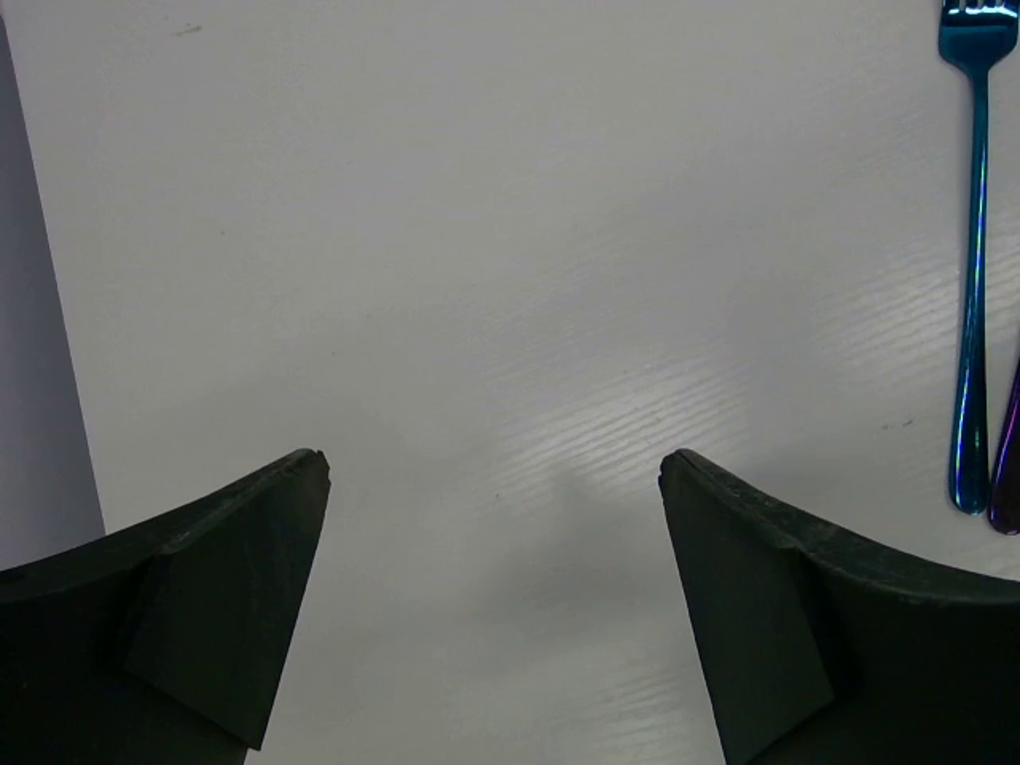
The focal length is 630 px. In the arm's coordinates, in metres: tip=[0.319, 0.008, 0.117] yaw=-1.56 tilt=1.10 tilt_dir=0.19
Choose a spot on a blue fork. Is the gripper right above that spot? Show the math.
Blue fork: at (979, 27)
Spot straight below the gripper: (588, 475)
Offset right in the image ≈ 0.149 m
Offset up in the image ≈ 0.154 m
Image right, in the arm's axes = (cos(yaw), sin(yaw)) = (cos(-1.56), sin(-1.56)) = (0.011, -1.000)
Image up, in the arm's axes = (-sin(yaw), cos(yaw)) = (1.000, 0.011)
Move = offset right * image right + offset up * image up = 0.149 * (0.011, -1.000) + 0.154 * (1.000, 0.011) = (0.156, -0.147) m
Target = tip + move = (0.319, 0.008) + (0.156, -0.147) = (0.475, -0.139) m
Length of the move = sqrt(0.156^2 + (-0.147)^2) = 0.214 m
Lined up (within 0.02 m)? 0.214 >= 0.02, so no
